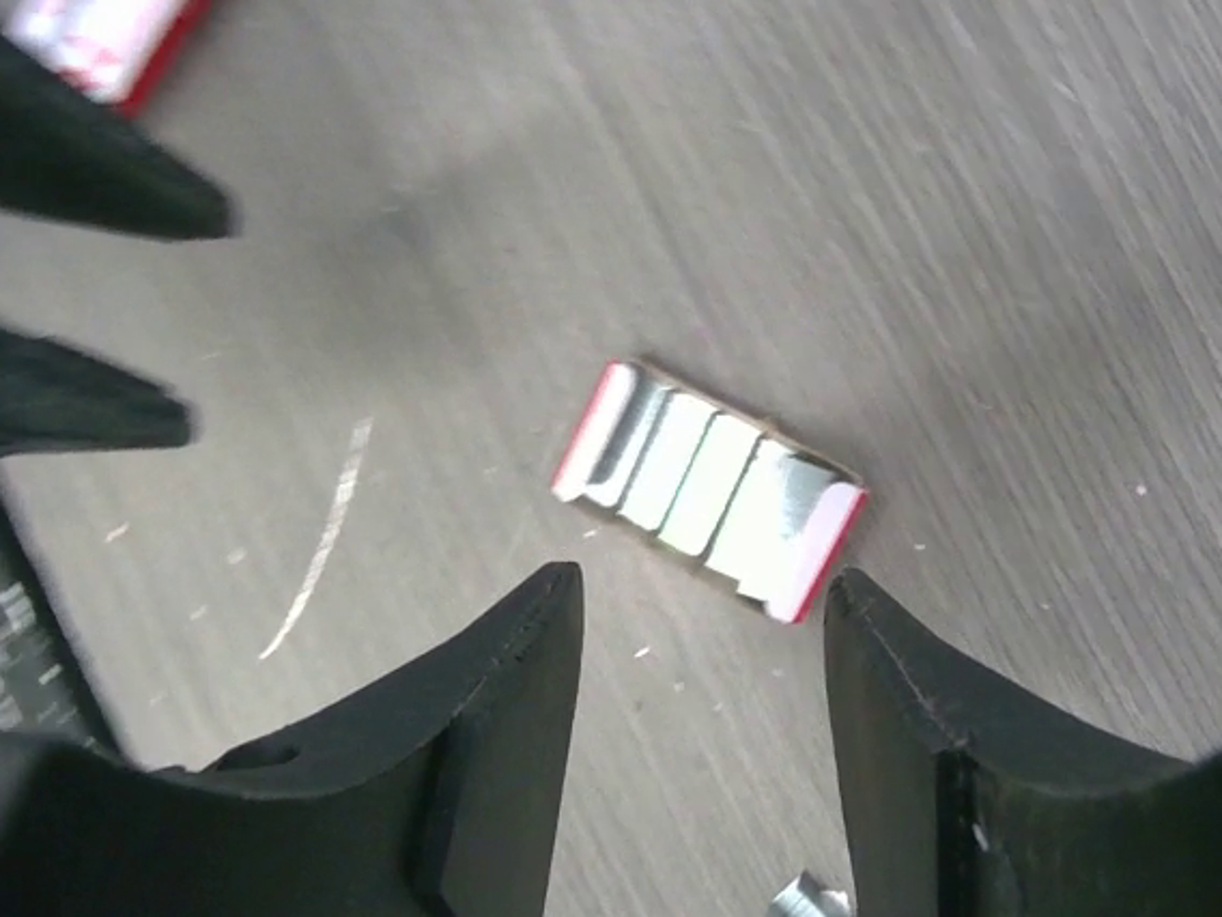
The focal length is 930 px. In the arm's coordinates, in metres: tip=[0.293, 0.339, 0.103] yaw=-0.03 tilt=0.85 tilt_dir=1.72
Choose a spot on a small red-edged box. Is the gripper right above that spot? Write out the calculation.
Small red-edged box: pixel (115, 3)
Where the gripper would land: (770, 529)
Offset right in the picture ≈ -0.180 m
Offset up in the picture ≈ 0.144 m
Picture right, in the arm's axes = (cos(yaw), sin(yaw)) = (cos(-0.03), sin(-0.03)) = (1.000, -0.030)
Picture up, in the arm's axes = (-sin(yaw), cos(yaw)) = (0.030, 1.000)
Move = offset right * picture right + offset up * picture up = -0.180 * (1.000, -0.030) + 0.144 * (0.030, 1.000) = (-0.176, 0.149) m
New position = tip + move = (0.293, 0.339) + (-0.176, 0.149) = (0.117, 0.488) m
Distance to move = sqrt((-0.176)^2 + 0.149^2) = 0.231 m
Lined up (within 0.02 m)? 0.231 >= 0.02, so no
